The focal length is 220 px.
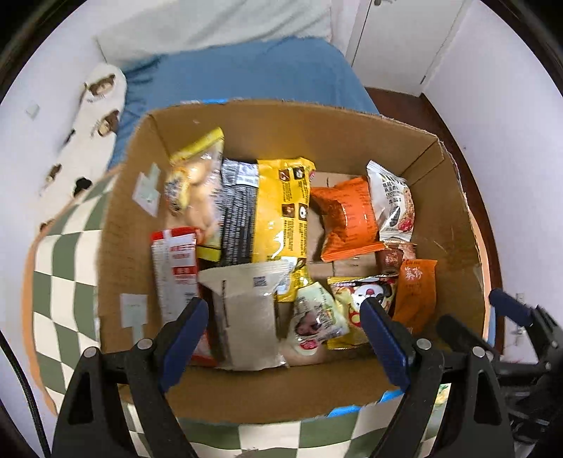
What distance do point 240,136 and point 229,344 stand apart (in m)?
0.200

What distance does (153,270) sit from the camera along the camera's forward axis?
193 mm

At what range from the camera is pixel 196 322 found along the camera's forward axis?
0.309 feet

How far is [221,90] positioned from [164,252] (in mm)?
875

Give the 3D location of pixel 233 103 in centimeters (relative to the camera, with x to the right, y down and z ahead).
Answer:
(-4.5, -12.1, 16.5)

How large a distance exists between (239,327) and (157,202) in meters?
0.154

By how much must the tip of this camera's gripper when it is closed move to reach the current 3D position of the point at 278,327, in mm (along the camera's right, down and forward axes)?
(-5, 58, 82)

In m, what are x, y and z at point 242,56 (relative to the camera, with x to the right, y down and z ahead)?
(-0.215, -0.954, 0.831)

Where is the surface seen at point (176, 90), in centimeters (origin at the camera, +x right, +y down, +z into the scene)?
(-50.2, -69.3, 75.4)

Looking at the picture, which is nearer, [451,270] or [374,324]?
[374,324]

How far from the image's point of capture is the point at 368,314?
10.1 centimetres

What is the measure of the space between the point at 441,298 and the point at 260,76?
1035mm

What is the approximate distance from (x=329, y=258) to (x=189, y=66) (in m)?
1.215

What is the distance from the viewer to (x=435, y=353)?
0.200 ft

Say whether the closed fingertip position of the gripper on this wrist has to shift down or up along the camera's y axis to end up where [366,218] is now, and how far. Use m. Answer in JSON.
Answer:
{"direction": "up", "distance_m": 0.055}

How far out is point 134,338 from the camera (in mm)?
144

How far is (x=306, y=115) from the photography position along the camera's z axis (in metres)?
0.185

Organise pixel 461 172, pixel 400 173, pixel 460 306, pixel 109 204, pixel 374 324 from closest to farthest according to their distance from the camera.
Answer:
pixel 374 324, pixel 109 204, pixel 460 306, pixel 400 173, pixel 461 172

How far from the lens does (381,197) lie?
0.232 metres

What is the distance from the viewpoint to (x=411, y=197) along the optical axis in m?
0.244

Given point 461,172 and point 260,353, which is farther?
point 461,172

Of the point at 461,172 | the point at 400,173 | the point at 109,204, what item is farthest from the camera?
the point at 461,172

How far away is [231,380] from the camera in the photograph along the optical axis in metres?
0.163

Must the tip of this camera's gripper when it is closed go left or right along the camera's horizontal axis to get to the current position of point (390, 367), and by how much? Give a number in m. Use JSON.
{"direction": "right", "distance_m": 0.046}

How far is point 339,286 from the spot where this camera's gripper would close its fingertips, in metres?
0.088

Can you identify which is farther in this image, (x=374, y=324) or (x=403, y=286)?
(x=403, y=286)

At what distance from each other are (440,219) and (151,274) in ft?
1.085
